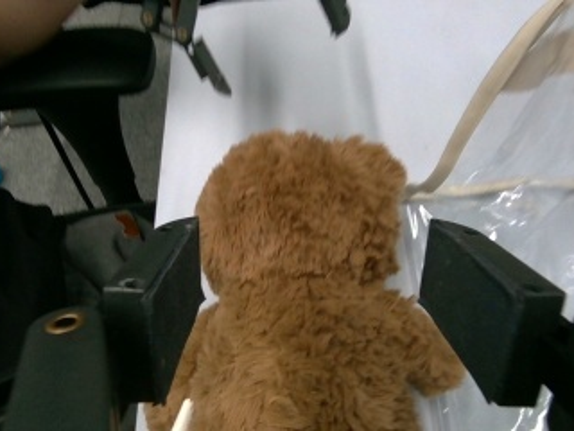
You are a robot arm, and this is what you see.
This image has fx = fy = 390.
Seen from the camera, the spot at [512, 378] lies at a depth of 7.1 cm.
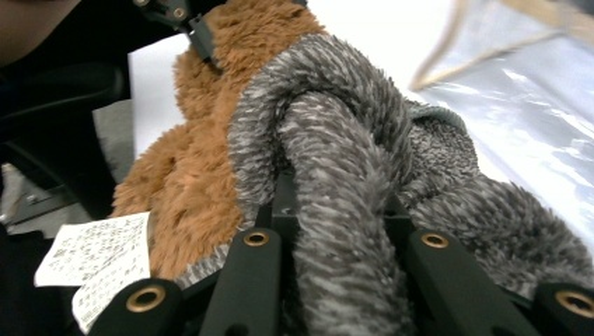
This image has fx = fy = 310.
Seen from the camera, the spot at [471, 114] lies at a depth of 29.5 cm.
